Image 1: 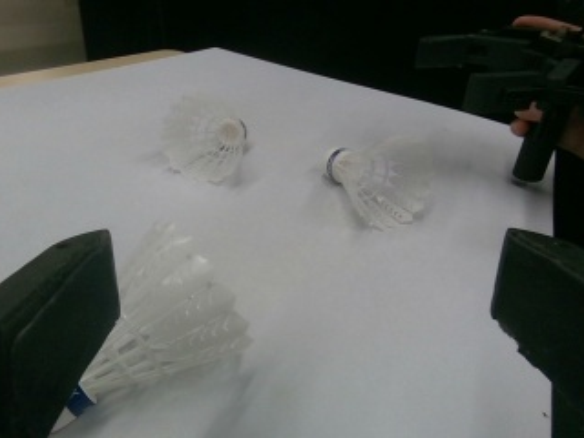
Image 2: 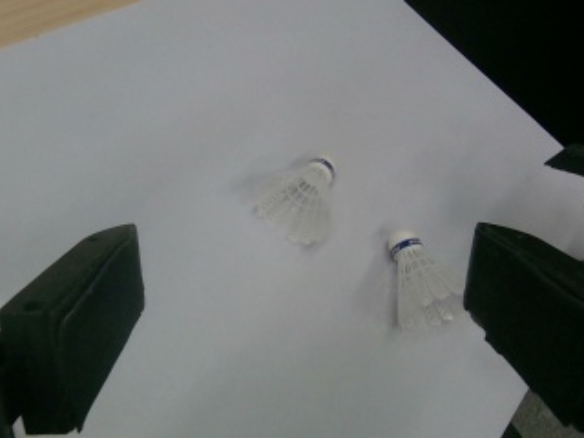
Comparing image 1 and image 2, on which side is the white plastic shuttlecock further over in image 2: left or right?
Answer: Left
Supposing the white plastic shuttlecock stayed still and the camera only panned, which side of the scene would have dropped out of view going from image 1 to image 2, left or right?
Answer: Left
